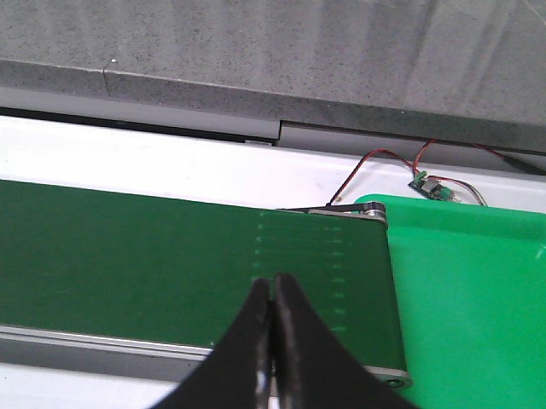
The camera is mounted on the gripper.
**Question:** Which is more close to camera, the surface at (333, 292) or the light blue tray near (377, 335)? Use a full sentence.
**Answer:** I'd need a view that shows the light blue tray, and this one doesn't.

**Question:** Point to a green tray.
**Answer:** (478, 290)

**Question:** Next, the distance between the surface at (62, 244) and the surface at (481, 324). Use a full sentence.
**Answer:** The Euclidean distance from the surface at (62, 244) to the surface at (481, 324) measures 39.7 centimeters.

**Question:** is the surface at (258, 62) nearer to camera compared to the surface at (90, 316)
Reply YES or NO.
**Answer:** NO

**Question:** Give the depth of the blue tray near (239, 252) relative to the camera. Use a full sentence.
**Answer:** I can't answer that: there isn't a blue tray in the photo.

